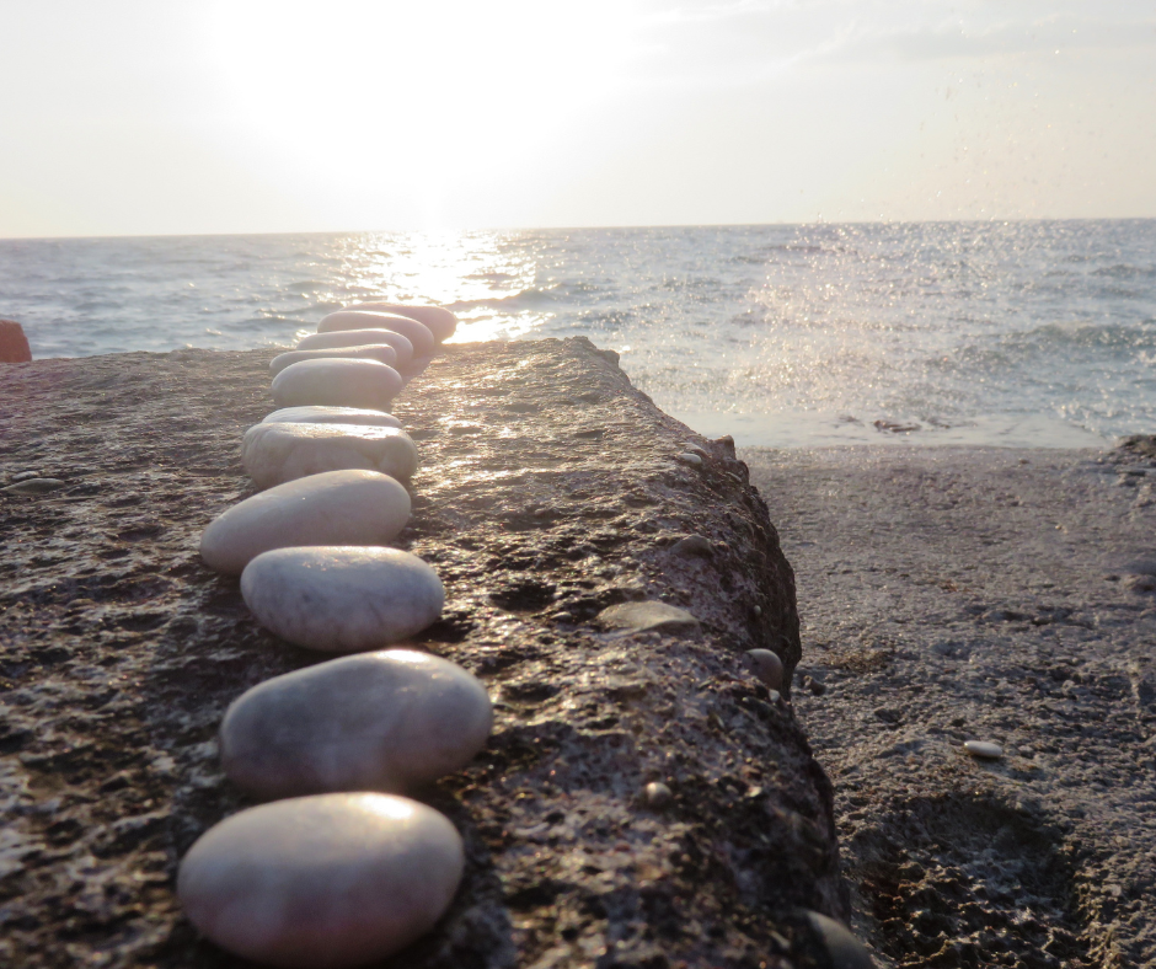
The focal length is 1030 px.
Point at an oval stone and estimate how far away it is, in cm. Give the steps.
Location: (356, 726)
Edge pixels: (223, 745), (488, 706)
Size in pixels = sqrt((488 - 223)^2 + (745 - 706)^2) = 268 px
True size: about 6.0 cm
Depth = focal length * true size / size in pixels = 1030 * 6.0 / 268 = 23.1 cm
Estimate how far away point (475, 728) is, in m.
0.234
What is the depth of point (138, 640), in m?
0.247
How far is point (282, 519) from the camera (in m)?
0.254
